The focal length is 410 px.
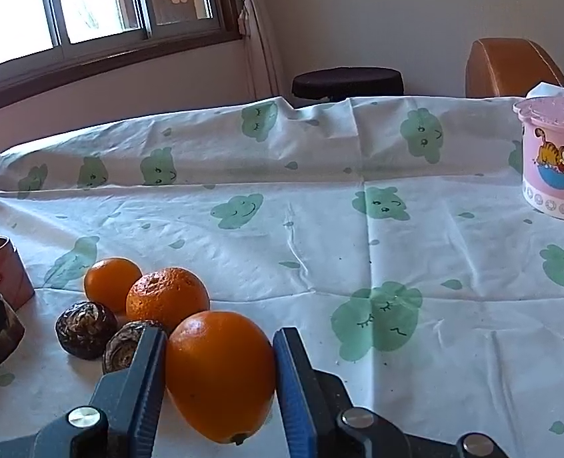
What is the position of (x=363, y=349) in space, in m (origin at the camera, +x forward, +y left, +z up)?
(0.195, -0.041, -0.059)

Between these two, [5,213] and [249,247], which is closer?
[249,247]

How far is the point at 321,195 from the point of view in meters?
0.367

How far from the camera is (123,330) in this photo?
18.5cm

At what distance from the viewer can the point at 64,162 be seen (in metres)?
0.462

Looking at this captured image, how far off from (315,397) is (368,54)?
97.92 inches

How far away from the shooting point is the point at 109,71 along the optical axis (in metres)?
1.470

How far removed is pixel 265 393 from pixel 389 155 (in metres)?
0.322

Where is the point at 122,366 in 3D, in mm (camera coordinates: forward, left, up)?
(177, 74, -66)

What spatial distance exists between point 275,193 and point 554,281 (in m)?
0.252

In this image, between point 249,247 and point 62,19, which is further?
point 62,19

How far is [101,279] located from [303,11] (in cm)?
248.5

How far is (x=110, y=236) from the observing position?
33.7 cm

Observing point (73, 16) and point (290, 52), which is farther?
point (290, 52)

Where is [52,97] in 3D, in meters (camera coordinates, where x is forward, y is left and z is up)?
(1.256, 0.814, 0.488)

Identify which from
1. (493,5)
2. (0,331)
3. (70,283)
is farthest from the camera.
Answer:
(493,5)

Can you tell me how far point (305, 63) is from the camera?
8.000 ft

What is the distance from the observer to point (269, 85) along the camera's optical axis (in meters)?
2.309

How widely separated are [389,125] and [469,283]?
21.6 centimetres

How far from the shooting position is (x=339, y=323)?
21.4cm

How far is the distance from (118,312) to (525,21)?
2462 mm

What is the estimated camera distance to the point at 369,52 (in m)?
2.260

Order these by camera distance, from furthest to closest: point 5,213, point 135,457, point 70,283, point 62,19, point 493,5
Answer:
point 493,5 > point 62,19 > point 5,213 > point 70,283 > point 135,457
